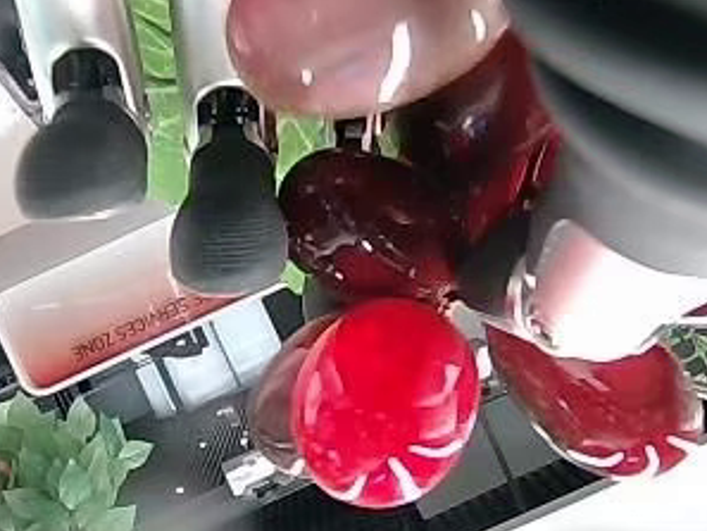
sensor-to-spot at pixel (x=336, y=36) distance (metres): 0.087
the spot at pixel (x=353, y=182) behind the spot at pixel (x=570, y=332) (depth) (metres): 0.025
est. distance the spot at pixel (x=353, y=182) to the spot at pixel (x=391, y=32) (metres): 0.035
